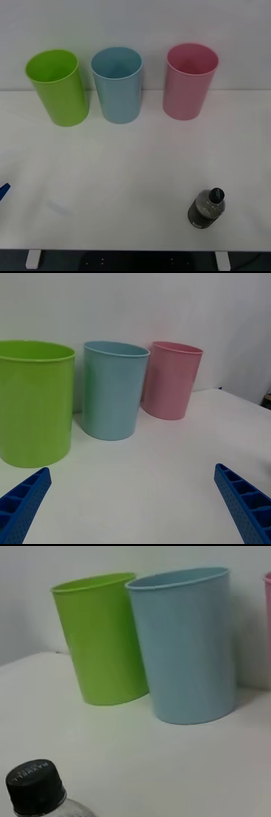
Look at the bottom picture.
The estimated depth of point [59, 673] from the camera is 41.2 inches.
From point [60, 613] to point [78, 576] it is 10.5 inches.
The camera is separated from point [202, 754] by 22.2 inches.
